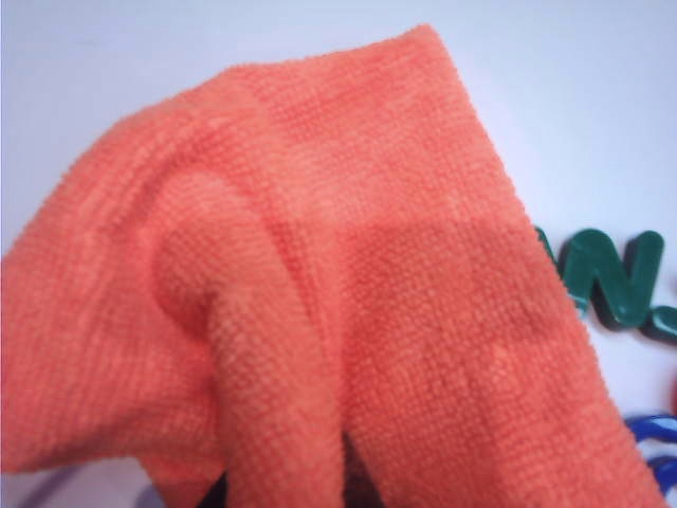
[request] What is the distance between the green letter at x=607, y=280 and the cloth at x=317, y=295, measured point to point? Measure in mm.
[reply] ~67 millimeters
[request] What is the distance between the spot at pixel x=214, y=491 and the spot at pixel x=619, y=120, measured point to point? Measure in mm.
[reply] ~127 millimeters
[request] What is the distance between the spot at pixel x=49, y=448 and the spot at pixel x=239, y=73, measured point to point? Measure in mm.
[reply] ~90 millimeters
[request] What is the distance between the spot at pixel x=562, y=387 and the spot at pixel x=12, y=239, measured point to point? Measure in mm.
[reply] ~135 millimeters
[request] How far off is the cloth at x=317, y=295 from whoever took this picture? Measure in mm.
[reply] ~108 millimeters
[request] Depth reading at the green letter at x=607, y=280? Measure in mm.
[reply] ~112 millimeters
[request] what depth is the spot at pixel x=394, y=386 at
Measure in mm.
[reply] ~104 millimeters
